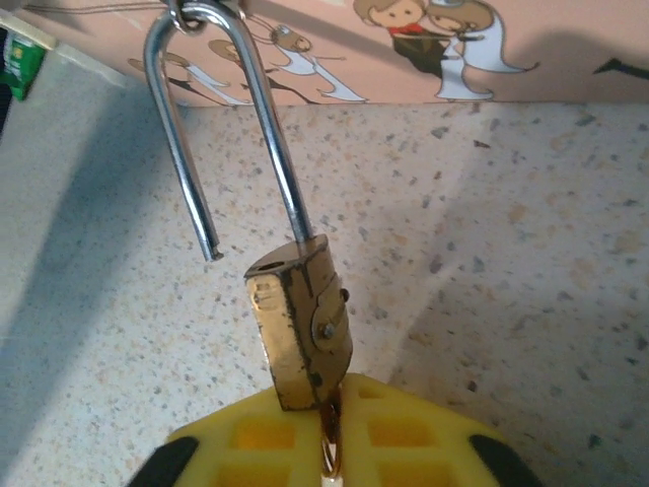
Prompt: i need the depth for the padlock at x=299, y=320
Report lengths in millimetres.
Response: 69 millimetres

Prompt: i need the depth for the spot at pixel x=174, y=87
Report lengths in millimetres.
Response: 168 millimetres

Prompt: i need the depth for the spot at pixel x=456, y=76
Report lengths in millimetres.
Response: 88 millimetres

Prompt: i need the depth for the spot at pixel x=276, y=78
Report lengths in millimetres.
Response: 123 millimetres

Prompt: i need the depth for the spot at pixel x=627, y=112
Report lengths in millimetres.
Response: 76 millimetres

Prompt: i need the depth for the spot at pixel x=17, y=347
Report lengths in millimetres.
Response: 285 millimetres

